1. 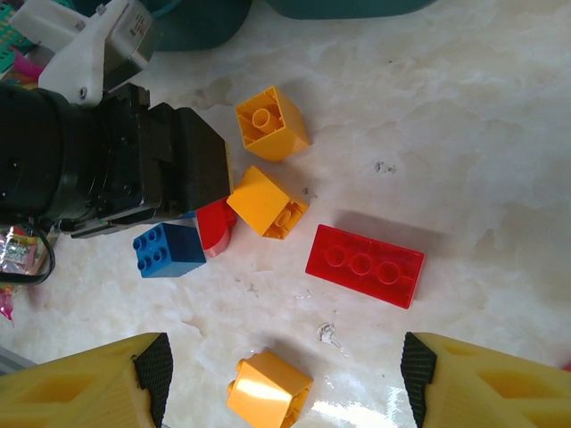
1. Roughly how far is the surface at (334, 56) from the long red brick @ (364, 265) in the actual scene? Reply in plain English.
About 15.3 centimeters.
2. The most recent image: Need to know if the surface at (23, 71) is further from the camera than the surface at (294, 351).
Yes
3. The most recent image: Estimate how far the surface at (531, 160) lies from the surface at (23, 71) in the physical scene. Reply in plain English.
Best guess: 51.1 centimeters.
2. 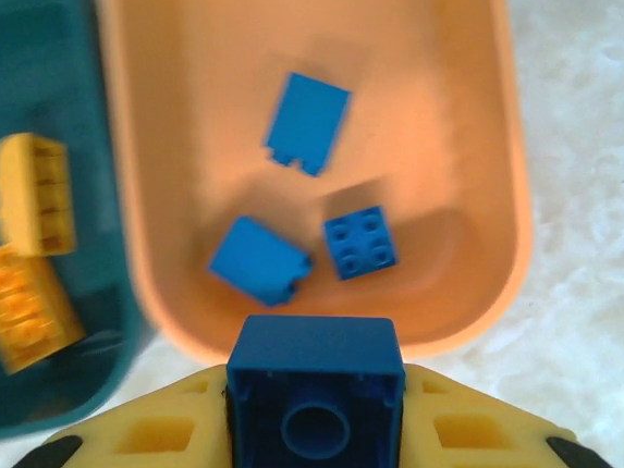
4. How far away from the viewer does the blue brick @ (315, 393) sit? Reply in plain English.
The blue brick @ (315, 393) sits about 7.6 centimeters away.
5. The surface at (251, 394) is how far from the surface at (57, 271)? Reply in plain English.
I'd say 22.2 centimeters.
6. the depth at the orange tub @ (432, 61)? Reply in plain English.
It's about 22.9 centimeters away.
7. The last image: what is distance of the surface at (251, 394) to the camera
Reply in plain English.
Looks like 7.6 centimeters.
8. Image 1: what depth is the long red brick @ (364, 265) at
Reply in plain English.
It's roughly 20.4 centimeters from the lens.
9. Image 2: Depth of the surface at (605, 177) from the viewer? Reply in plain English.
Looks like 22.8 centimeters.
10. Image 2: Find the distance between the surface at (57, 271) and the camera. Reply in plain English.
Approximately 25.0 centimeters.
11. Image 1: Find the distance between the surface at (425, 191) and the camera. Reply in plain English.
The depth is 21.4 centimeters.
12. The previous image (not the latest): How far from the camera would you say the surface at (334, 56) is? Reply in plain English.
Roughly 25.3 centimeters from the viewpoint.
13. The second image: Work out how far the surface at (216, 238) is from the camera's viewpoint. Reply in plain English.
Somewhere near 23.9 centimeters.
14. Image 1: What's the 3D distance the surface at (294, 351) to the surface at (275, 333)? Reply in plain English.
Best guess: 1.9 centimeters.
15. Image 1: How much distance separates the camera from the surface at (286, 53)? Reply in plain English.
About 27.2 centimeters.
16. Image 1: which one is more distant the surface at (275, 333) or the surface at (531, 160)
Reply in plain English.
the surface at (275, 333)
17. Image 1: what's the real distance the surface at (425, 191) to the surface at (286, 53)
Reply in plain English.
Close to 15.2 centimeters.
